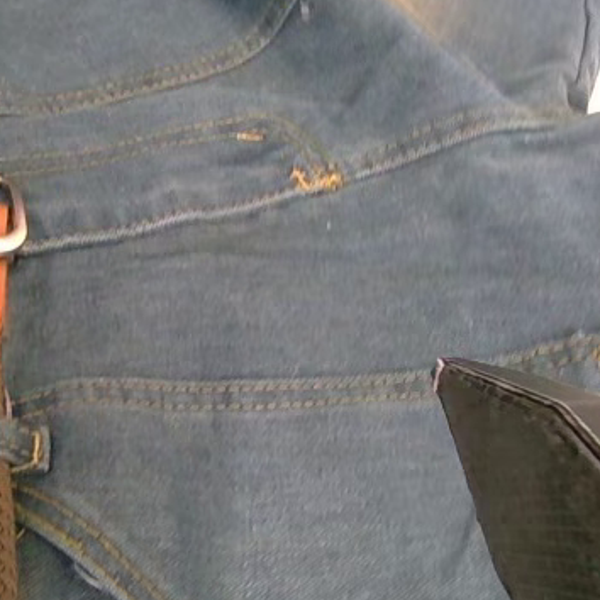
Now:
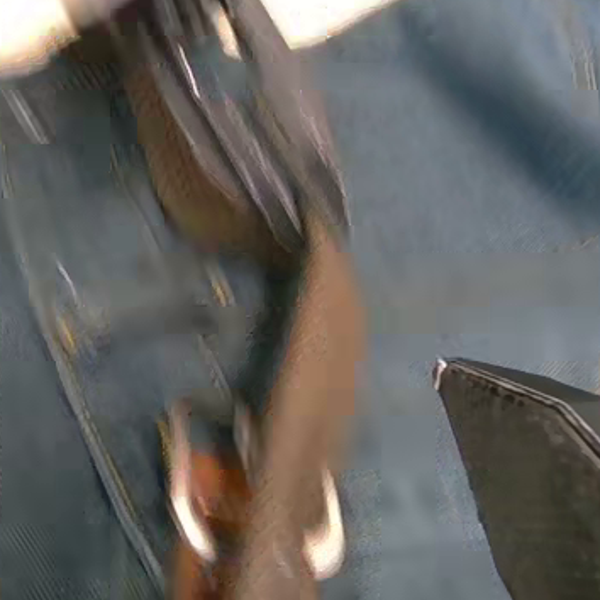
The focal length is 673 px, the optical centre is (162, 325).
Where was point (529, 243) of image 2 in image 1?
[205, 44]
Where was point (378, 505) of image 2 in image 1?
[63, 221]
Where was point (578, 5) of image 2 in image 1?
out of view
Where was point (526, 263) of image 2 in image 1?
[201, 58]
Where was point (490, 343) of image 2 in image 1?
[163, 113]
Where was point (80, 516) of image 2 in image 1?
out of view
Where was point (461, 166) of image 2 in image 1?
out of view
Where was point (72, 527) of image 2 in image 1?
out of view
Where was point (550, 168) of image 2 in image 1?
out of view
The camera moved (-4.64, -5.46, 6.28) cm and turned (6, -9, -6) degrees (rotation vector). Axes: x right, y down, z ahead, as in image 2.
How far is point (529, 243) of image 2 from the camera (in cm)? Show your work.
Match in image 1: (205, 44)
Lens distortion: small
Without the rotation = (205, 44) rotated by (-6, 9, 6) degrees = (335, 129)
Parallax in x = 335 - 529 = -194 px
Pixels from centre = 335 - 162 = 173 px
Depth = (focal length · move right - pixels from centre · move ahead) / parallax = (673 · (-4.64) - 173 · 6.28) / (-194) = (-3122.72 - 1086.44) / (-194) = -4209.16 / (-194) = 21.7 cm
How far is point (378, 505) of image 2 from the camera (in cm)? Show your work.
Match in image 1: (63, 221)
Lens distortion: small
Without the rotation = (63, 221) rotated by (-6, 9, 6) degrees = (177, 289)
Parallax in y = 289 - 505 = -216 px
Pixels from centre = 289 - 325 = -36 px
Depth = (focal length · move down - pixels from centre · move ahead) / parallax = (673 · (-5.46) - (-36) · 6.28) / (-216) = (-3674.58 - (-226.08)) / (-216) = -3448.5 / (-216) = 16.0 cm
